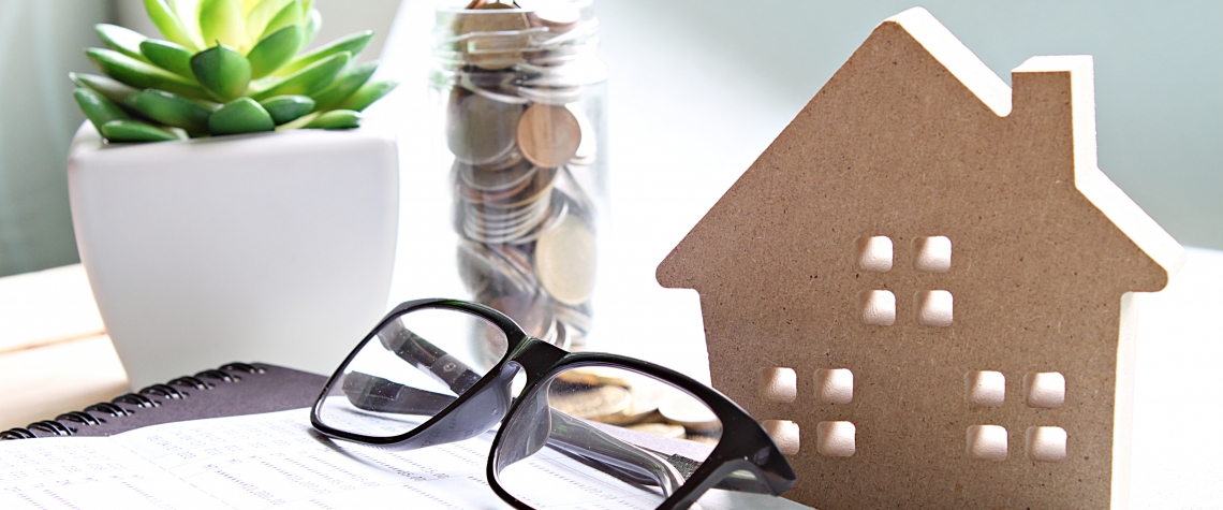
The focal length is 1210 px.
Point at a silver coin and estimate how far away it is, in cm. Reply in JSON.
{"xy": [566, 261], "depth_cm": 36.5}
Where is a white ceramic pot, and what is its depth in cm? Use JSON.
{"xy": [235, 245], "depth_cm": 33.6}
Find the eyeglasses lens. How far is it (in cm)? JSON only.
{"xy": [603, 440], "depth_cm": 26.1}
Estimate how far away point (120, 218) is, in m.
0.32
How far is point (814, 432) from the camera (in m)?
0.24
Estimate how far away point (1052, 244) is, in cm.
21.9
